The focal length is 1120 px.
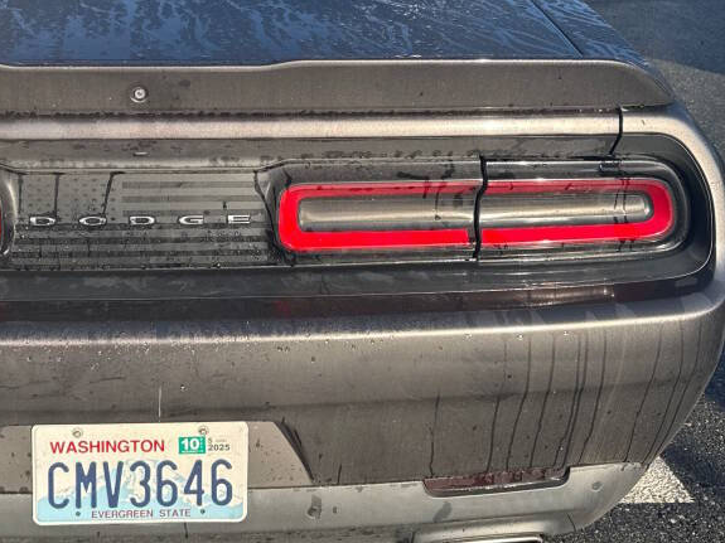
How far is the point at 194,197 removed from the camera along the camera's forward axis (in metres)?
1.92

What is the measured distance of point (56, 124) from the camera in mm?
1830

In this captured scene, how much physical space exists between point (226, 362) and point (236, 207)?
0.27 meters

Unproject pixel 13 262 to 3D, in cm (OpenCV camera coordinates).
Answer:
(-60, -1, 188)

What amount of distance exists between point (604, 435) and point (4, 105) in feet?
3.95

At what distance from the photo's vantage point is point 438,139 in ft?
6.50

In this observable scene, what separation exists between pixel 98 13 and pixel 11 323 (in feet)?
2.31

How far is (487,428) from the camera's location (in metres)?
2.03

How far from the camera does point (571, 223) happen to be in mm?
2069

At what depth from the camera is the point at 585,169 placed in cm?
207

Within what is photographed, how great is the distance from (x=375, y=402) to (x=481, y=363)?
0.62ft

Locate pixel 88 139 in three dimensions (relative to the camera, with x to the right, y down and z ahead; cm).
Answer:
(-46, -22, 184)

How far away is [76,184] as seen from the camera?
6.17 ft

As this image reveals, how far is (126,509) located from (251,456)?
24 centimetres

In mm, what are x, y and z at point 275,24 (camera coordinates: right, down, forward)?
(-166, -480, 2148)

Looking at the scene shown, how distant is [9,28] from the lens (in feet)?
6.68

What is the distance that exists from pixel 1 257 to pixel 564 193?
1.00 metres

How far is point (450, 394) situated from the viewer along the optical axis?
1.97 meters
